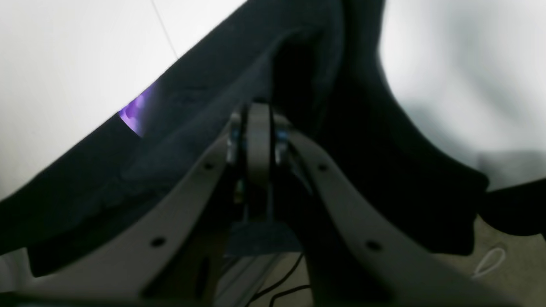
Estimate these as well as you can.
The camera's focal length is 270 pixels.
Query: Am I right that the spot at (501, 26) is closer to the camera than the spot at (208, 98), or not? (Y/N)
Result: Y
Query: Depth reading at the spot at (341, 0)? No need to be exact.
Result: 17cm
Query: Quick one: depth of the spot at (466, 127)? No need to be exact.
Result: 16cm
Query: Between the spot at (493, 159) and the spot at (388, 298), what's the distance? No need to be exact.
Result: 16cm
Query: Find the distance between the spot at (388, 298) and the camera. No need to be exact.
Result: 5cm
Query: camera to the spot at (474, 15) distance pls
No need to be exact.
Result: 15cm
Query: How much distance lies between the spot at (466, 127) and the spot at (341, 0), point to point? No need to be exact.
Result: 11cm
